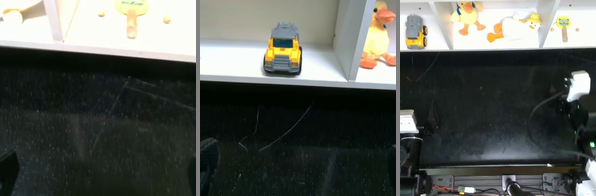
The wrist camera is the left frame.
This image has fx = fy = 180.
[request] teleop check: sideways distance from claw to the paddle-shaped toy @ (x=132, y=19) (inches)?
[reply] Right 1.3 in
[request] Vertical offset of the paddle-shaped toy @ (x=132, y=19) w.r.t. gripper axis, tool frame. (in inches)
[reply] Up 2.2 in
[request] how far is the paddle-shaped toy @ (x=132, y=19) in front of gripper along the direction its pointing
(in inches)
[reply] Roughly 6.5 in
